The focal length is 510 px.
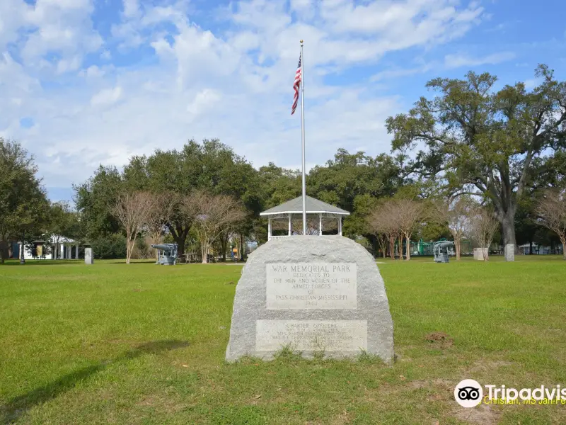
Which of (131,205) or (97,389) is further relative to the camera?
(131,205)

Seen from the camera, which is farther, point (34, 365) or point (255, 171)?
point (255, 171)

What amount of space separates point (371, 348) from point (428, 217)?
38.8 metres

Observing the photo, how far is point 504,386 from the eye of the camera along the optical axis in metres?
5.08

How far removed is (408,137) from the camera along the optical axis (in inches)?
1742

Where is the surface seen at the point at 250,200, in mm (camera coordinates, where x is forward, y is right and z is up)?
(45051, -2920, 1100)

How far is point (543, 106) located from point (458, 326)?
38164mm

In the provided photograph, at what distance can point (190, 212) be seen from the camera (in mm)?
39840

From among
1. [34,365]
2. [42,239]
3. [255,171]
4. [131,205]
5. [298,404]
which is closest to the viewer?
[298,404]

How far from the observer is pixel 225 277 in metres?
20.1

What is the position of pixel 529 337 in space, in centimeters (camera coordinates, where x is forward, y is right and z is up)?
(729, 359, -182)

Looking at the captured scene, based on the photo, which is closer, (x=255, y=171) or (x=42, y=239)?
(x=255, y=171)

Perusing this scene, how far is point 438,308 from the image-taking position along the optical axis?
10418mm

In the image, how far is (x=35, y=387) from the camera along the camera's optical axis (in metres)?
5.27

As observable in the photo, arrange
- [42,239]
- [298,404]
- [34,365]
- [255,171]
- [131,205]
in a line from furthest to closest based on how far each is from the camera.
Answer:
1. [42,239]
2. [255,171]
3. [131,205]
4. [34,365]
5. [298,404]

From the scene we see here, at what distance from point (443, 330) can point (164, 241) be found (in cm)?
5569

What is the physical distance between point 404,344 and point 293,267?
2.09 meters

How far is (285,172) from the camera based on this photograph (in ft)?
204

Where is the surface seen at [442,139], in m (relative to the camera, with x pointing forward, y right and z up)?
(43.90, 13.95, 6.40)

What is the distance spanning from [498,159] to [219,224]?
2167cm

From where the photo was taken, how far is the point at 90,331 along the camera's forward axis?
27.2 feet

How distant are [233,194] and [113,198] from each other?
970 centimetres

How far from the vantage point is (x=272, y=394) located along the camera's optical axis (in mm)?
4961
